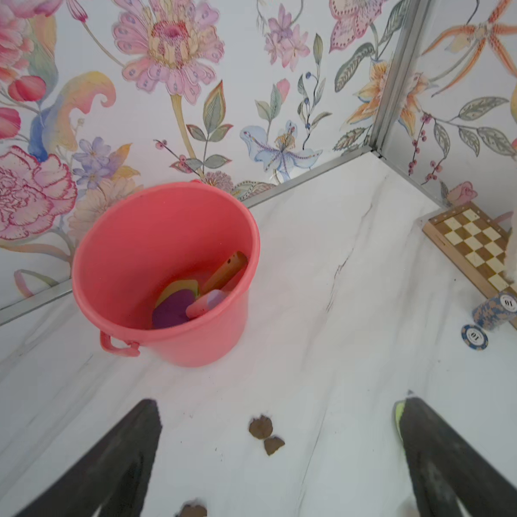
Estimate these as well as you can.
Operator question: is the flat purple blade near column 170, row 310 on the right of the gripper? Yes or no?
No
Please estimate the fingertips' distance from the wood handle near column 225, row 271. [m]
0.317 m
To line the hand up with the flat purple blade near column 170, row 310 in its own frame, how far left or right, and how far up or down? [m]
Left: 0.171 m and down: 0.188 m
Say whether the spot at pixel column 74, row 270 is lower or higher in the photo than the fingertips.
Higher
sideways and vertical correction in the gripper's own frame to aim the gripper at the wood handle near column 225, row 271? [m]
Left: 0.078 m and down: 0.115 m
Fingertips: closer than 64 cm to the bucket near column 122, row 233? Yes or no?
Yes
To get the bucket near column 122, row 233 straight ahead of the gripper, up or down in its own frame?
Down
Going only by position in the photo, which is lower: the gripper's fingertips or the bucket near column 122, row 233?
The gripper's fingertips
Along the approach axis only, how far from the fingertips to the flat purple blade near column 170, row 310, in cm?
29.7 cm
